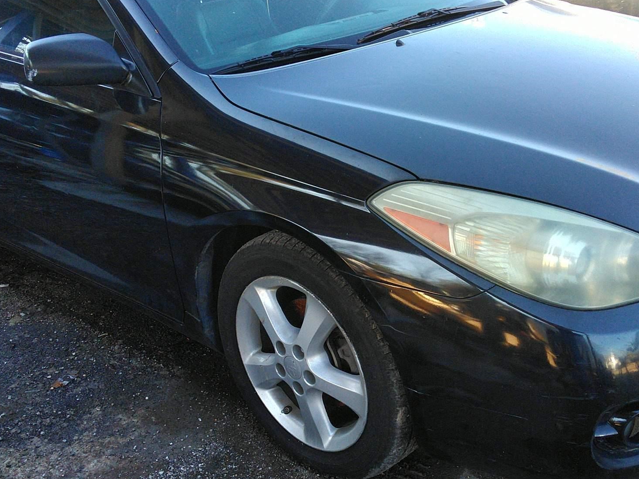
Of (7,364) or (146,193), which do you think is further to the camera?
(7,364)

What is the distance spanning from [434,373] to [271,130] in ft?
2.57

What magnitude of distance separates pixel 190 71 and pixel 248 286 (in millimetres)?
664

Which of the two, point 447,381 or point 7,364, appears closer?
point 447,381

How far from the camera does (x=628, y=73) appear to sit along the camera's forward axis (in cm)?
251

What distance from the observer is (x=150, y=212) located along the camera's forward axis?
270 centimetres

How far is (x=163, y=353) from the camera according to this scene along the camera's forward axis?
132 inches

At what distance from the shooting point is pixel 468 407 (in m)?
2.00

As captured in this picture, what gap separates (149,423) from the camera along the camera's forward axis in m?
2.91

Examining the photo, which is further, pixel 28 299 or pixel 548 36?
pixel 28 299

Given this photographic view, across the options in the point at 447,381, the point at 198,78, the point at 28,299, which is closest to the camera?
the point at 447,381

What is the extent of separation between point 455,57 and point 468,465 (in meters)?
1.24

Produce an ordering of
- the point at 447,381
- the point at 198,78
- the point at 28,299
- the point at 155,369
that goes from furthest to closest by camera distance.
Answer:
the point at 28,299
the point at 155,369
the point at 198,78
the point at 447,381

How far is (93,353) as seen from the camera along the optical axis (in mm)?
3408

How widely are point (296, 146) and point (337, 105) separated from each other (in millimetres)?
185

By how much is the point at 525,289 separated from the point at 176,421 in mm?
1469

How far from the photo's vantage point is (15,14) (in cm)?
329

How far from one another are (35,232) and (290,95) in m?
1.41

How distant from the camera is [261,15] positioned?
288 cm

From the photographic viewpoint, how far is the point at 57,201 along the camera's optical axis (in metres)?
3.09

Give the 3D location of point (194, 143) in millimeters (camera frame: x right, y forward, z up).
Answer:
(-357, 2488, 276)

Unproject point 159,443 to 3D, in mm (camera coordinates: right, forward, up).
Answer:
(-514, 2798, -657)

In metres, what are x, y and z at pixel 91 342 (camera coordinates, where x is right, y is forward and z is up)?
(-0.91, 3.49, -0.41)
